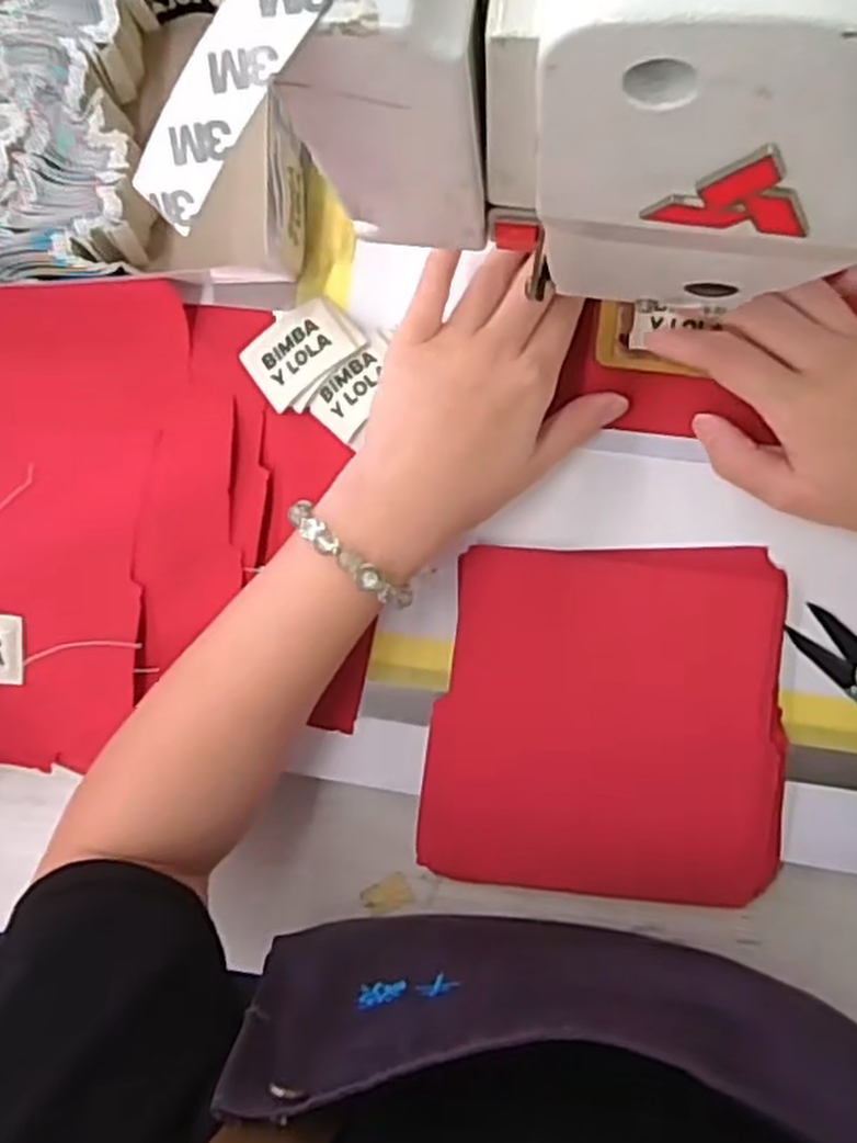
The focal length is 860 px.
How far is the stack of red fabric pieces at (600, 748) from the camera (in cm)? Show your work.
Endpoints: (427, 741), (784, 741)
Physical span ≈ 16.5 cm
Span in pixels = 784 - 427 = 357 px
Depth = focal length * physical span / span in pixels = 860 * 16.5 / 357 = 39.7 cm
